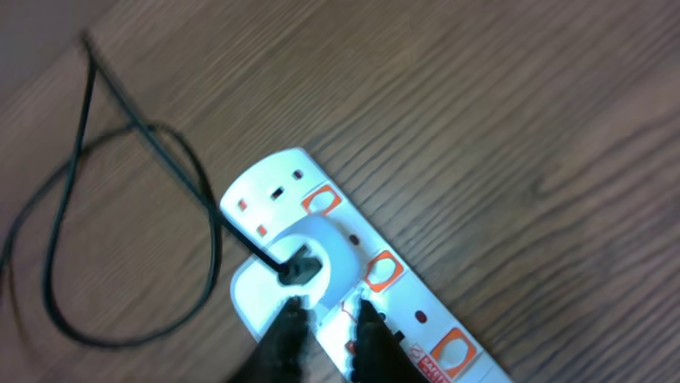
<question>Can you tell if the surface at (x=617, y=267) is more than 0.26 meters away from the camera?</question>
<answer>No.</answer>
<question>Taking the surface at (x=639, y=290) as the reference, how far behind it is the surface at (x=215, y=277) in depth?</question>
<answer>Approximately 0.060 meters.</answer>
<question>Give an estimate of the distance between the surface at (x=639, y=290) and the surface at (x=191, y=295).</question>
<answer>Around 0.272 meters.</answer>
<question>Estimate the distance between the camera and the surface at (x=330, y=186).</question>
<answer>Roughly 0.215 meters.</answer>
<question>Which is nearer to us in this shot, the surface at (x=191, y=295) or the surface at (x=483, y=228)?</question>
<answer>I'd say the surface at (x=483, y=228).</answer>
<question>What is the Euclidean distance between the surface at (x=617, y=267) and the surface at (x=483, y=228)?</question>
<answer>0.071 meters or so.</answer>
<question>Estimate the true distance between the surface at (x=330, y=186) and the surface at (x=215, y=277).</question>
<answer>~0.107 meters</answer>
